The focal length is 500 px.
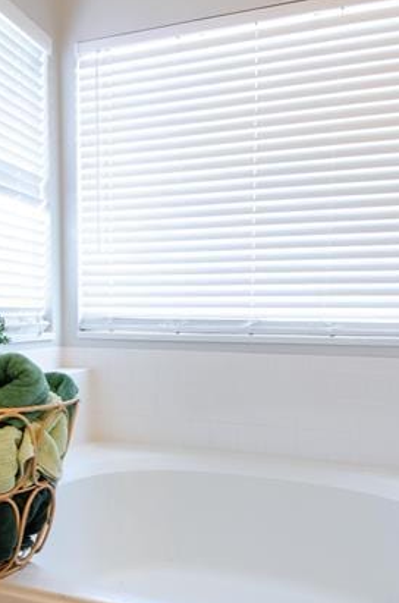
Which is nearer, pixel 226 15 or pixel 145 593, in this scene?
pixel 145 593

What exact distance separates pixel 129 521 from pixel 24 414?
0.98m

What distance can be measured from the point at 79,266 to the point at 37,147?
1.64ft

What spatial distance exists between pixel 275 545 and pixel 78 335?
1118 millimetres

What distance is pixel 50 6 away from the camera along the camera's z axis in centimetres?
207

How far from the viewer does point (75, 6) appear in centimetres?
210

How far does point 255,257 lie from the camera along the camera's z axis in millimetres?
1891

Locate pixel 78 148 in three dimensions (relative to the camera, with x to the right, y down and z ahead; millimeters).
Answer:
(-511, -633, 2121)

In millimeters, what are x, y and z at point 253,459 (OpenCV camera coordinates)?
(192, 580, 1802)

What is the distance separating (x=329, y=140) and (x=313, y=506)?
125 cm

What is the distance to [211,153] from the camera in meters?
1.95

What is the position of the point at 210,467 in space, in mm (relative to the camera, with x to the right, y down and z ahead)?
(36, 586, 1732)

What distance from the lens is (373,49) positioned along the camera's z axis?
178 centimetres

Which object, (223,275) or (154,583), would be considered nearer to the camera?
(154,583)

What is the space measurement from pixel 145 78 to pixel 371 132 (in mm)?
889

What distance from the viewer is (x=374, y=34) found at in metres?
1.79

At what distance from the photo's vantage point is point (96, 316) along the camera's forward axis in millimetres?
2089

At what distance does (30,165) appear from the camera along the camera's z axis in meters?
1.98

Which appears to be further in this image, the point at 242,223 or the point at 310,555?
the point at 242,223

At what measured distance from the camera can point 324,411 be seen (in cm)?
180

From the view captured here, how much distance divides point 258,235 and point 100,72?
0.95 meters
